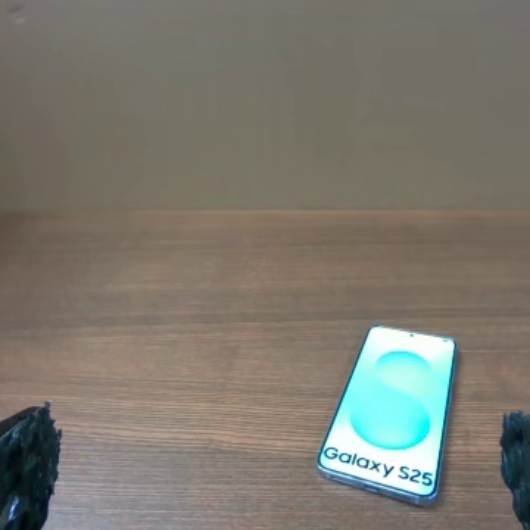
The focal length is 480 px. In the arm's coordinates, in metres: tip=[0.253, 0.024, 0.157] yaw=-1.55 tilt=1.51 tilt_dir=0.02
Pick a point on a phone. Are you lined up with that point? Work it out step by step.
Phone: pixel (384, 439)
Spot straight below the gripper: below the image
Gap right in the image: about 0.053 m
Gap up in the image: about 0.138 m
Image right, in the arm's axes = (cos(yaw), sin(yaw)) = (cos(-1.55), sin(-1.55)) = (0.021, -1.000)
Image up, in the arm's axes = (-sin(yaw), cos(yaw)) = (1.000, 0.021)
Move = gap right * image right + gap up * image up = 0.053 * (0.021, -1.000) + 0.138 * (1.000, 0.021) = (0.139, -0.050) m
Target = tip + move = (0.253, 0.024) + (0.139, -0.050) = (0.392, -0.026) m
Length of the move = sqrt(0.139^2 + (-0.050)^2) = 0.148 m
Lined up (within 0.02 m)? 0.148 >= 0.02, so no
